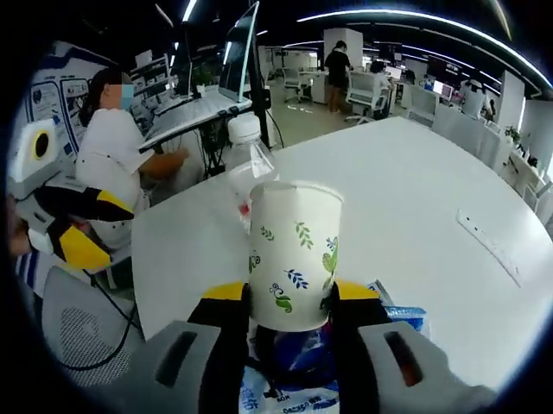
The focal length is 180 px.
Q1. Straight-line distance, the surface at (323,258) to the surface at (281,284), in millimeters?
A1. 26 millimetres

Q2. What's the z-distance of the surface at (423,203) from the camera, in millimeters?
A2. 302 millimetres

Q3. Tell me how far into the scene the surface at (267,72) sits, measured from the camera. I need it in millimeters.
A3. 4156 millimetres

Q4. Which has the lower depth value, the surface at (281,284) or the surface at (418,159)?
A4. the surface at (281,284)

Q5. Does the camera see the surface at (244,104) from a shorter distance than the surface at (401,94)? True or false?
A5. true

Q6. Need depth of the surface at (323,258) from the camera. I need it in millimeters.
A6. 91 millimetres

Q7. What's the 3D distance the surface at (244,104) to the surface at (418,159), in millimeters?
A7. 500 millimetres

